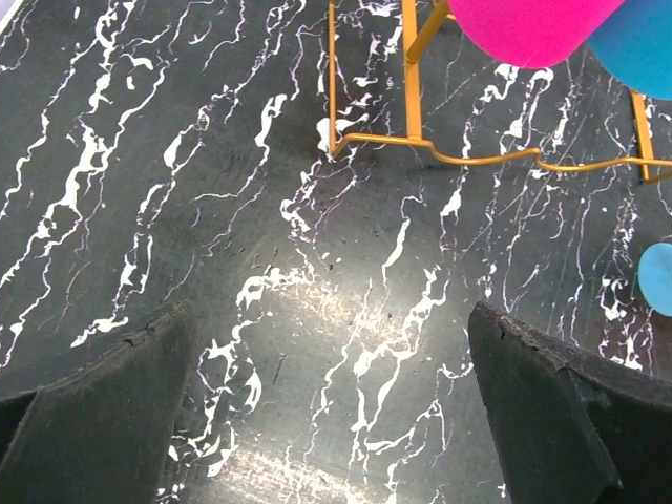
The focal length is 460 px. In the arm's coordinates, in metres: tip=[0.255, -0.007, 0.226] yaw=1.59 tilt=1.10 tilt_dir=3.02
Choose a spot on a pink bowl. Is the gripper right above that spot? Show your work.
Pink bowl: pixel (530, 32)
Going straight down, the gripper lands at: (263, 332)
Error right in the image ≈ 0.098 m
Error up in the image ≈ 0.131 m
Image right, in the arm's axes = (cos(yaw), sin(yaw)) = (cos(1.59), sin(1.59)) = (-0.019, 1.000)
Image up, in the arm's axes = (-sin(yaw), cos(yaw)) = (-1.000, -0.019)
Move = error right × image right + error up × image up = 0.098 × (-0.019, 1.000) + 0.131 × (-1.000, -0.019) = (-0.133, 0.096) m
Target = tip + move = (0.255, -0.007) + (-0.133, 0.096) = (0.122, 0.089) m
Distance to move = √((-0.133)² + 0.096²) = 0.164 m
Lined up (within 0.02 m)? 0.164 ≥ 0.02, so no
